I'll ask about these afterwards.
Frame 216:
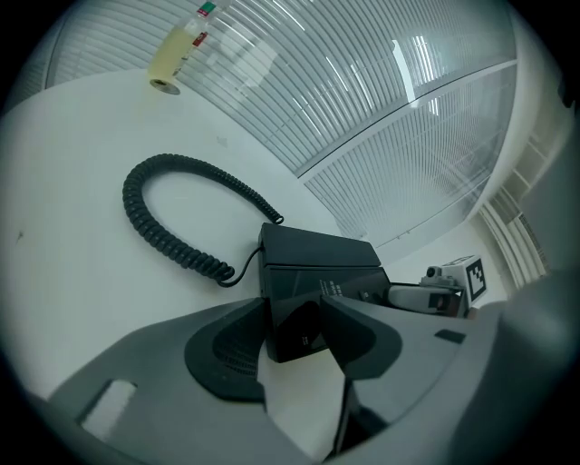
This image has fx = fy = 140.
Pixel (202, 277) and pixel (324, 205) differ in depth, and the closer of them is pixel (202, 277).
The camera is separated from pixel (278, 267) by 10.7 centimetres.
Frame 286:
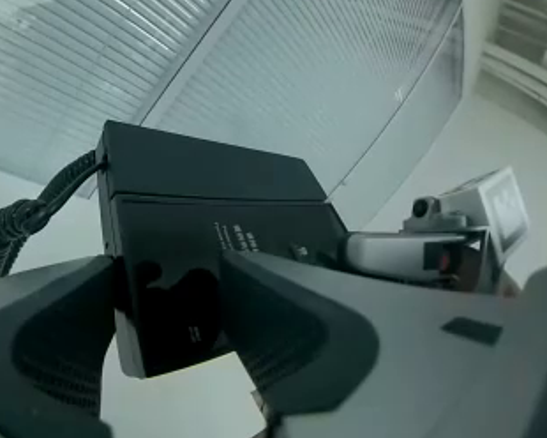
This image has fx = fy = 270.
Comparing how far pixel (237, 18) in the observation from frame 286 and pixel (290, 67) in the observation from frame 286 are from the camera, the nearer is pixel (237, 18) in the observation from frame 286.
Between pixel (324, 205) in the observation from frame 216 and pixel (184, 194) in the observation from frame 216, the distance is 58.9 centimetres.
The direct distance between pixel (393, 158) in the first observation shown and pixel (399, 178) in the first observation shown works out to 14.2 centimetres.
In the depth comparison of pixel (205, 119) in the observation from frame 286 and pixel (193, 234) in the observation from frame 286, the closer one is pixel (193, 234) in the observation from frame 286.
